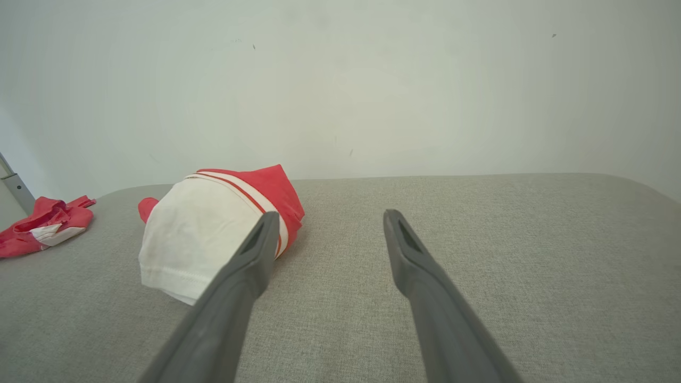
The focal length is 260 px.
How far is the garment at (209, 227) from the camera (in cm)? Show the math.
True size ≈ 15.4 cm
Edge pixels: (140, 267), (290, 183)
Size in the image = √((290 − 140)² + (267 − 183)²) = 172 px
Depth = focal length × true size / size in the image = 260 × 15.4 / 172 = 23.3 cm
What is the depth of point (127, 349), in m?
0.215
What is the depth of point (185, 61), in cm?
61.8
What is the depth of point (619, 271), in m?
0.218
